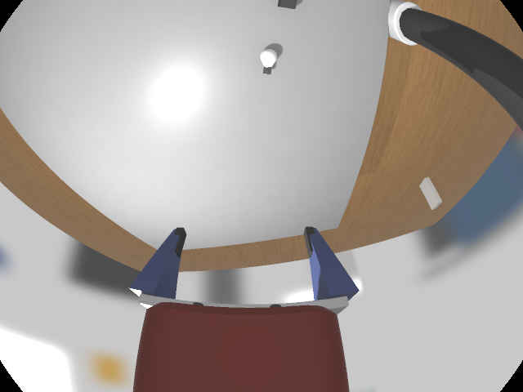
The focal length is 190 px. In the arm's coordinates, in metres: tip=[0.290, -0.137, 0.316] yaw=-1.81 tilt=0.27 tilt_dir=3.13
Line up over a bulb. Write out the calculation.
Bulb: at (268, 60)
Going straight down, the gripper lands at: (240, 79)
Offset right in the picture ~ 0.046 m
Offset up in the picture ~ 0.043 m
Picture right, in the arm's axes = (cos(yaw), sin(yaw)) = (cos(-1.81), sin(-1.81)) = (-0.237, -0.972)
Picture up, in the arm's axes = (-sin(yaw), cos(yaw)) = (0.972, -0.237)
Move = offset right * picture right + offset up * picture up = 0.046 * (-0.237, -0.972) + 0.043 * (0.972, -0.237) = (0.031, -0.055) m
Target = tip + move = (0.290, -0.137) + (0.031, -0.055) = (0.321, -0.192) m
Distance to move = sqrt(0.031**2 + (-0.055)**2) = 0.063 m
Lined up already (within 0.02 m)? 0.063 >= 0.02, so no
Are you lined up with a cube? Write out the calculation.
Cube: at (288, 3)
Going straight down, the gripper lands at: (240, 79)
Offset right in the picture ~ 0.072 m
Offset up in the picture ~ 0.138 m
Picture right, in the arm's axes = (cos(yaw), sin(yaw)) = (cos(-1.81), sin(-1.81)) = (-0.237, -0.972)
Picture up, in the arm's axes = (-sin(yaw), cos(yaw)) = (0.972, -0.237)
Move = offset right * picture right + offset up * picture up = 0.072 * (-0.237, -0.972) + 0.138 * (0.972, -0.237) = (0.117, -0.103) m
Target = tip + move = (0.290, -0.137) + (0.117, -0.103) = (0.407, -0.240) m
Distance to move = sqrt(0.117**2 + (-0.103)**2) = 0.156 m
Lined up (within 0.02 m)? 0.156 >= 0.02, so no
